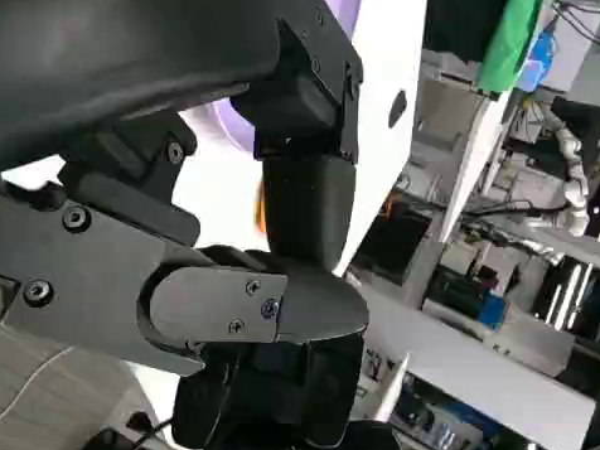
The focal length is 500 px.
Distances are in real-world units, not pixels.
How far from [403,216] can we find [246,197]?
2.499 meters

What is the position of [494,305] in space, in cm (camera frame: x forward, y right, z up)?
(524.5, 202.4, -83.8)

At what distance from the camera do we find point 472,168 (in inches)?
52.59

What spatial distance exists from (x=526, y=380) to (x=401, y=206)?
1163 millimetres

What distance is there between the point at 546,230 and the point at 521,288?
319.7 centimetres

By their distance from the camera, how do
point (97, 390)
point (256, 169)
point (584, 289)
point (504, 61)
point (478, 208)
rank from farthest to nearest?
point (584, 289)
point (478, 208)
point (97, 390)
point (504, 61)
point (256, 169)

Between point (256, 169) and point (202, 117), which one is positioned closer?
point (202, 117)

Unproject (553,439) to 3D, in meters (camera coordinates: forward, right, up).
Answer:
(2.588, 1.294, -1.096)

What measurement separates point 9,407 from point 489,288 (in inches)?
189.40

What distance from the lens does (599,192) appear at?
468.1 centimetres

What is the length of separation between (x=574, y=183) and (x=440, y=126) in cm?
143.8

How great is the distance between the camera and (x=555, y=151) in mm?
2587

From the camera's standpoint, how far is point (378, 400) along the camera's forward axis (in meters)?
2.789

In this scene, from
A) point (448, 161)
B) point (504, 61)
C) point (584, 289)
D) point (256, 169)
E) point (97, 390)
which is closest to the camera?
point (256, 169)

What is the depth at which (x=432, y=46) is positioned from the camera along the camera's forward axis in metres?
1.015

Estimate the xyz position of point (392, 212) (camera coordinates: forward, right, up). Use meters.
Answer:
(2.870, 0.529, 0.076)

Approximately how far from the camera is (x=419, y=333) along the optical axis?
120.53 inches

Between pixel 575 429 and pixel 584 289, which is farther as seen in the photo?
pixel 584 289

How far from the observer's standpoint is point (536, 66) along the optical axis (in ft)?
4.149

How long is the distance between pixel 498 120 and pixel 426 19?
0.516m

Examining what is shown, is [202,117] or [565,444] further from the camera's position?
[565,444]

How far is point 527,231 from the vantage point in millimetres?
2321

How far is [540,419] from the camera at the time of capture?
264.9 cm
